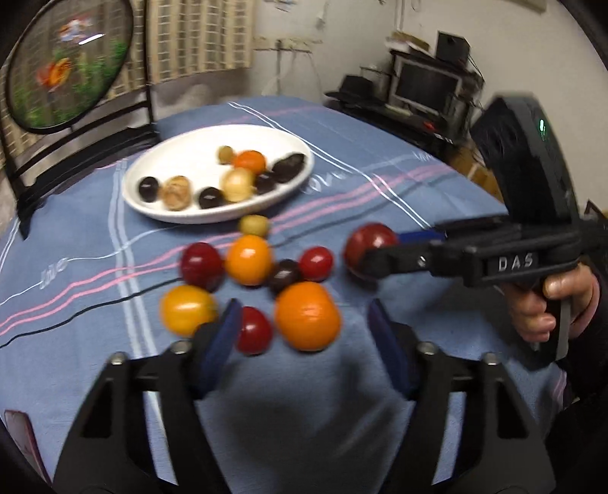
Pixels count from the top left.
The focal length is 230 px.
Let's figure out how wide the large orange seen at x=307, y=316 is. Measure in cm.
3.9 cm

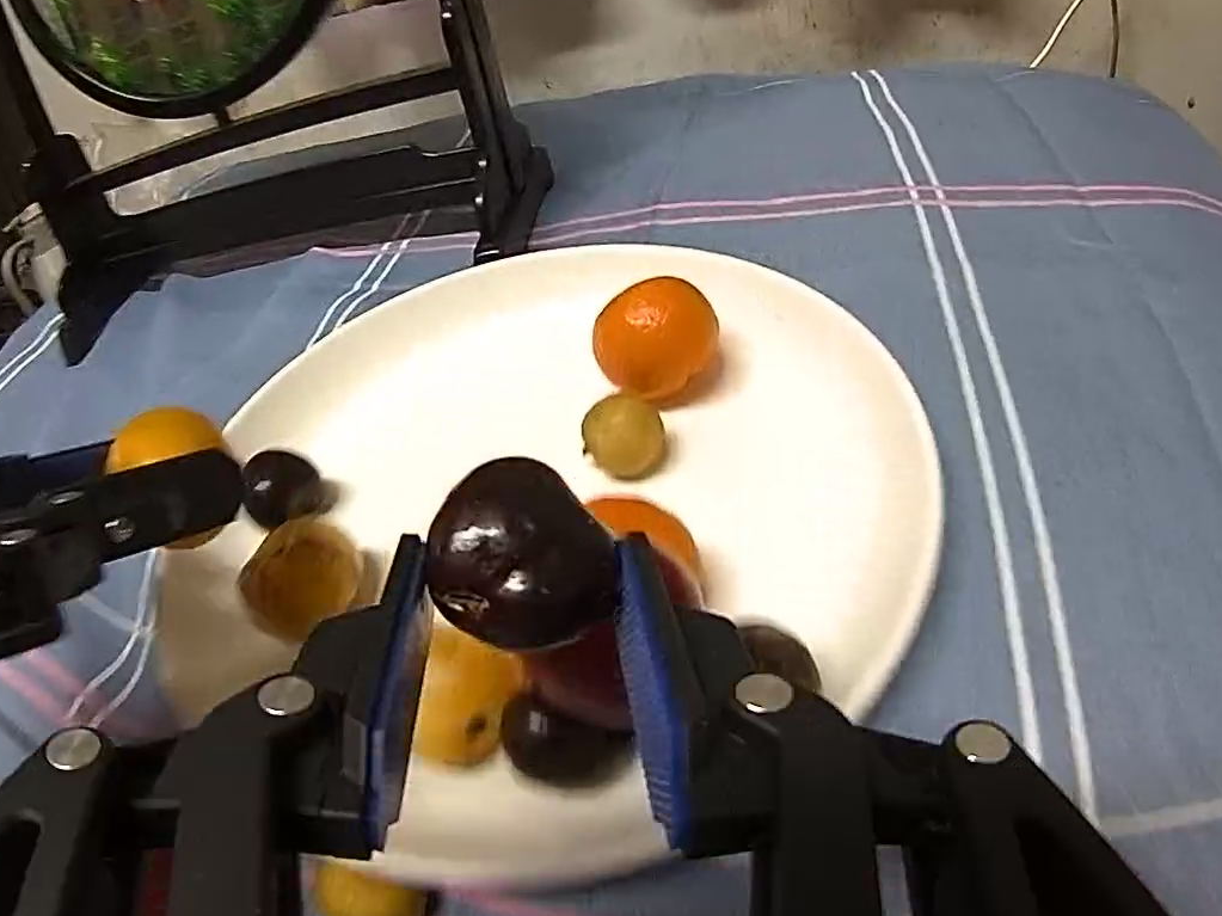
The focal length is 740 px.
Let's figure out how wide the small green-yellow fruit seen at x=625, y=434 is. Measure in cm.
2.7 cm

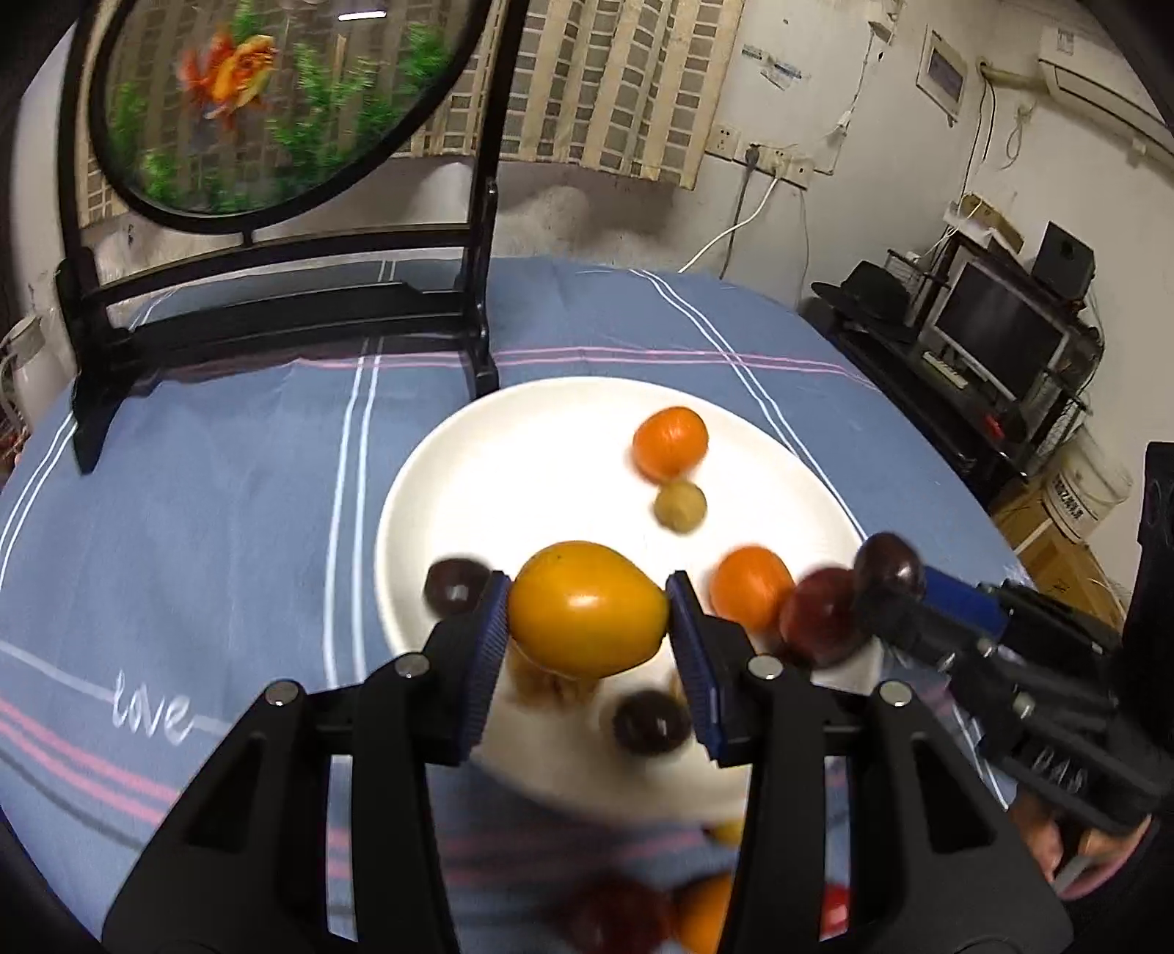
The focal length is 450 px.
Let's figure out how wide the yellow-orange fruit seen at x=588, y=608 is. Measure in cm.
4.1 cm

